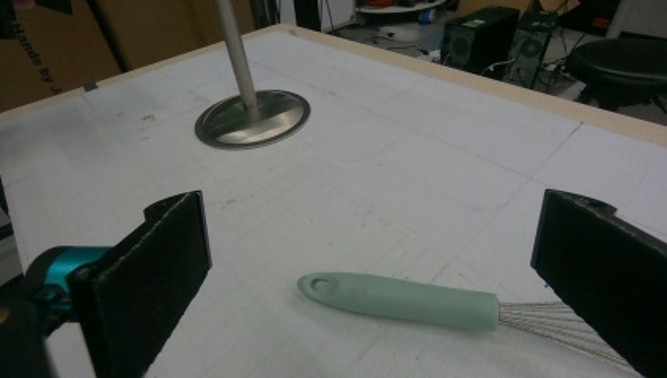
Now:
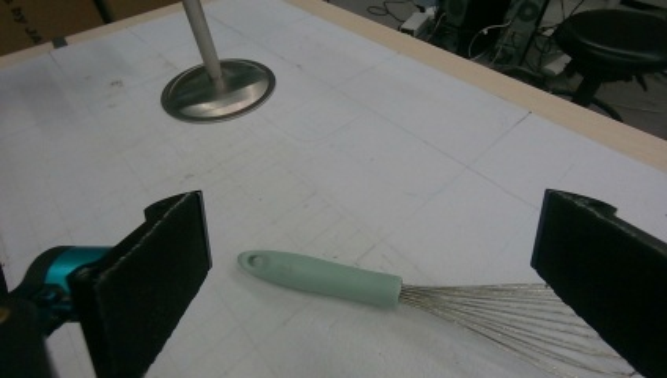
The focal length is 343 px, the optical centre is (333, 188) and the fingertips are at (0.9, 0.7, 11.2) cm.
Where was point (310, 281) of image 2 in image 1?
[388, 304]
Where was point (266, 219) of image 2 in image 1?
[321, 241]
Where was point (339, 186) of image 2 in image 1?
[395, 204]
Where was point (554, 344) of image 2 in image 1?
out of view
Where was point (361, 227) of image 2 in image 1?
[428, 245]
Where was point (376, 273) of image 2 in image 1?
[466, 291]
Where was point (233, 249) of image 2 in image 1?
[289, 274]
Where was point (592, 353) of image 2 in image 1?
out of view
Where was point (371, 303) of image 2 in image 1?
[461, 327]
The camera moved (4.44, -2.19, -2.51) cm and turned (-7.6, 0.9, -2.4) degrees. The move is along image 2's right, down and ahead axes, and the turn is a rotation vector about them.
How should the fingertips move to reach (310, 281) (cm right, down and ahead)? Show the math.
Same point in image 1: (388, 304)
Lens distortion: small
With the camera's turn undone = (388, 304) rotated by (7.6, -0.9, 2.4) degrees = (377, 257)
Disparity in x = 377 - 310 = 67 px
Pixels from centre = 377 - 333 = 44 px
Depth = (focal length * move right - pixels from centre * move ahead) / disparity = (343 * 4.44 - 44 * (-2.51)) / 67 = (1522.92 - (-110.44)) / 67 = 1633.36 / 67 = 24.4 cm
Right of the camera = (x - centre x) * depth / focal length = (310 - 333) * 24.4 / 343 = -1.6 cm
Down from the camera = (y - centre y) * depth / focal length = (281 - 188) * 24.4 / 343 = 6.6 cm
From the fingertips = (right, down, depth) - fingertips = (-1.6, 6.6, 24.4) - (0.9, 0.7, 11.2) = (-2.5, 5.9, 13.2) cm
Would the fingertips close on that exact spot? no
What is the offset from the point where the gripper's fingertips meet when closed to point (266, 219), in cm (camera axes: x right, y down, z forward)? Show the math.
Same point in image 1: (321, 241)
Lens distortion: small
With the camera's turn undone = (321, 241) rotated by (7.6, -0.9, 2.4) degrees = (315, 194)
Disparity in x = 315 - 266 = 49 px
Pixels from centre = 315 - 333 = -18 px
Depth = (focal length * move right - pixels from centre * move ahead) / disparity = (343 * 4.44 - (-18) * (-2.51)) / 49 = (1522.92 - 45.18) / 49 = 1477.74 / 49 = 30.2 cm
Right of the camera = (x - centre x) * depth / focal length = (266 - 333) * 30.2 / 343 = -5.9 cm
Down from the camera = (y - centre y) * depth / focal length = (219 - 188) * 30.2 / 343 = 2.7 cm
From the fingertips = (right, down, depth) - fingertips = (-5.9, 2.7, 30.2) - (0.9, 0.7, 11.2) = (-6.8, 2.0, 19.0) cm
Would the fingertips close on that exact spot? no
